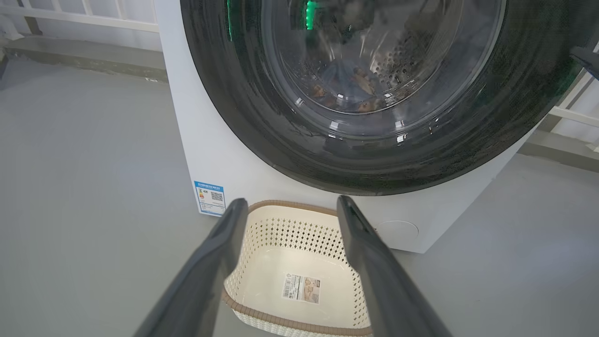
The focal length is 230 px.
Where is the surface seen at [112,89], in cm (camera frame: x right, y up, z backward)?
(-73.8, 30.0, -86.5)

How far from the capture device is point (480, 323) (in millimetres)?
474

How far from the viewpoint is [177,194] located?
2.080 ft

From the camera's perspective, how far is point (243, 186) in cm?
49.1

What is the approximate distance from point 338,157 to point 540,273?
2.339 feet

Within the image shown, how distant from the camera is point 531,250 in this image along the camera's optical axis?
65.4 cm

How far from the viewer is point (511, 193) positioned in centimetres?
86.0

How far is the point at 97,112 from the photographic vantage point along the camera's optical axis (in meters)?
0.779

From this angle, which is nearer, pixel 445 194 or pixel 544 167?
pixel 445 194

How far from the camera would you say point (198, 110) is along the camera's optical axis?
1.257 feet

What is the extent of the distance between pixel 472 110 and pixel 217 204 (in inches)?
20.75

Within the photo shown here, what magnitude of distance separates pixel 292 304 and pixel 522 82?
519 mm

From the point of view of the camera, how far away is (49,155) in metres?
0.638

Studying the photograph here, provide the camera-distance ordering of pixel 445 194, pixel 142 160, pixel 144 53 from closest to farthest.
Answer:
pixel 445 194 < pixel 142 160 < pixel 144 53

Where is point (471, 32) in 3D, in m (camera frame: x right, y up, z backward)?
(0.213, 0.166, -0.270)

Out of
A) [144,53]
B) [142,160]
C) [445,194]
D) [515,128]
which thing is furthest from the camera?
[144,53]

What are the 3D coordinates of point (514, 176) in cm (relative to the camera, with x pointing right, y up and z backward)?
(94.5, -4.7, -96.4)

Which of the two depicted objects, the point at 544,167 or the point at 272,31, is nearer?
the point at 272,31

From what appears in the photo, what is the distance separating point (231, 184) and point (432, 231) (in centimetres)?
46.5

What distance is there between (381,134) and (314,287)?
35.2 centimetres

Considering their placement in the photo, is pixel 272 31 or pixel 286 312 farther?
pixel 286 312

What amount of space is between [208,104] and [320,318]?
1.486 feet

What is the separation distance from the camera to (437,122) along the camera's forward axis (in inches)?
13.19
